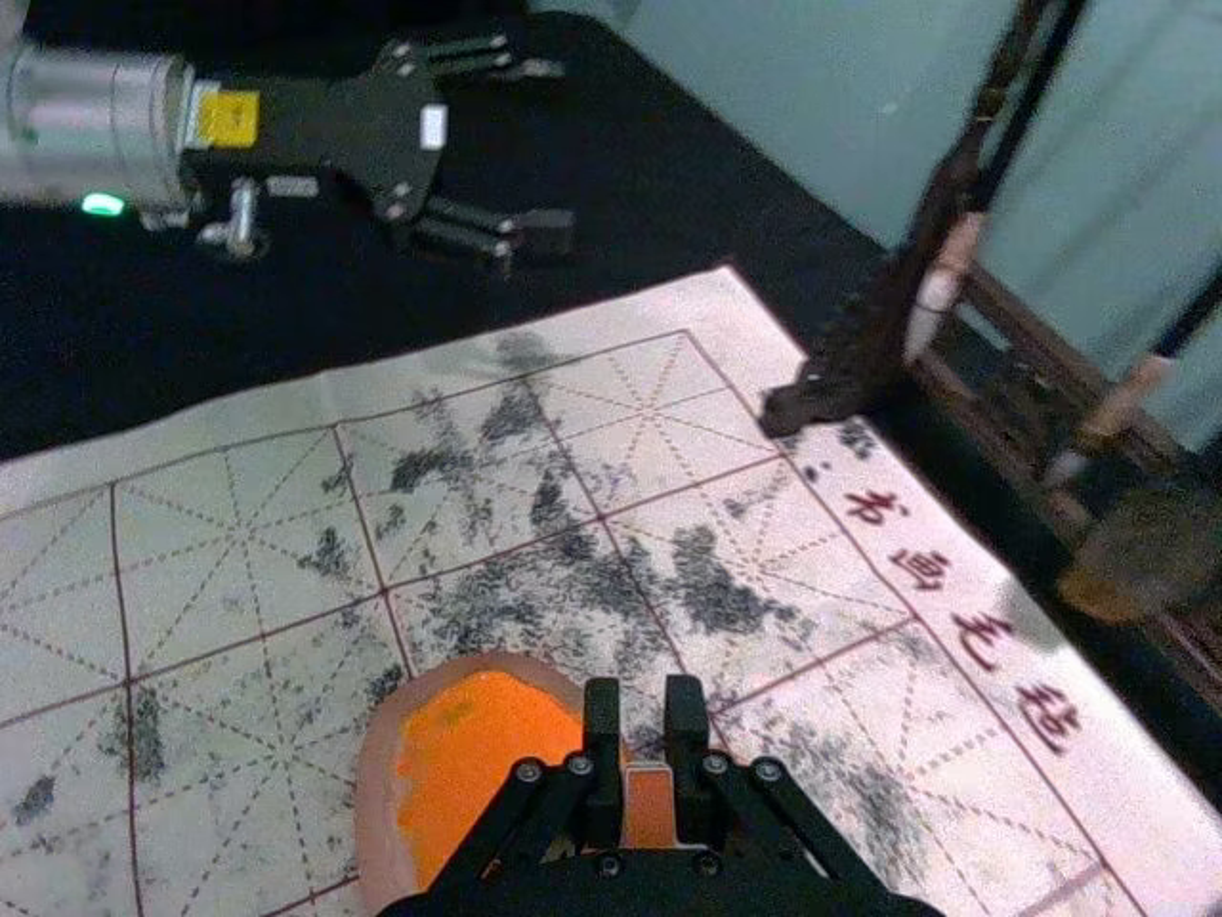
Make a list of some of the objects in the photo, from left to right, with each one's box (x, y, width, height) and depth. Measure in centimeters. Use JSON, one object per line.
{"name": "white calligraphy felt mat", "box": [0, 269, 1222, 648], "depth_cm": 30.2}
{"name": "orange round dish", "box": [355, 653, 227, 260], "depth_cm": 25.5}
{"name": "calligraphy brush", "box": [903, 0, 183, 365], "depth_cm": 29.3}
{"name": "calligraphy brush", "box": [1041, 262, 181, 227], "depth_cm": 23.4}

